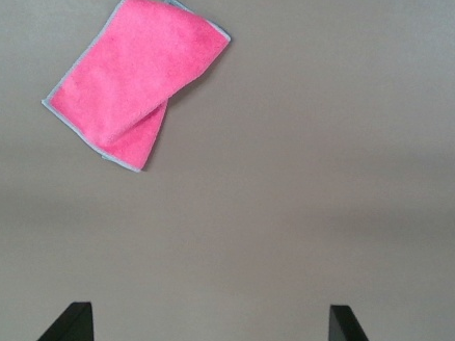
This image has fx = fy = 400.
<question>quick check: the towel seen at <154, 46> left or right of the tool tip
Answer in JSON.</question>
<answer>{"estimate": "left"}</answer>
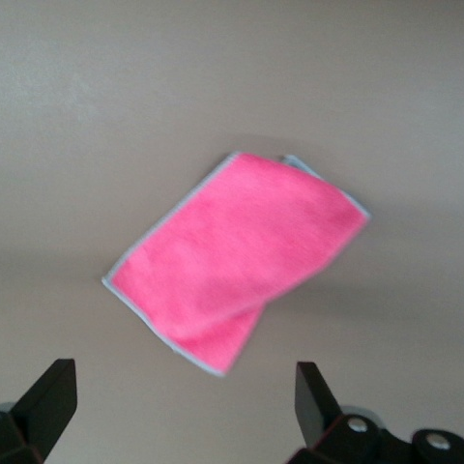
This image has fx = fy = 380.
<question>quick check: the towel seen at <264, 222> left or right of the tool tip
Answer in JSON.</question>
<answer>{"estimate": "right"}</answer>
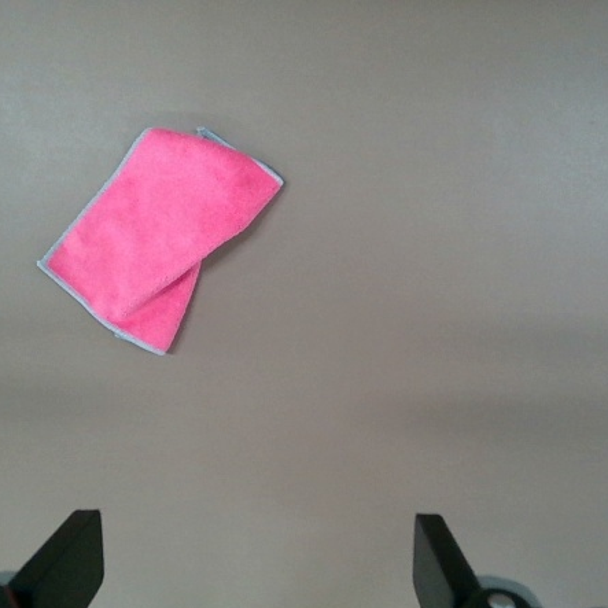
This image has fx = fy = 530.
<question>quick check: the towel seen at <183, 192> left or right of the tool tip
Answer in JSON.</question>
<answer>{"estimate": "left"}</answer>
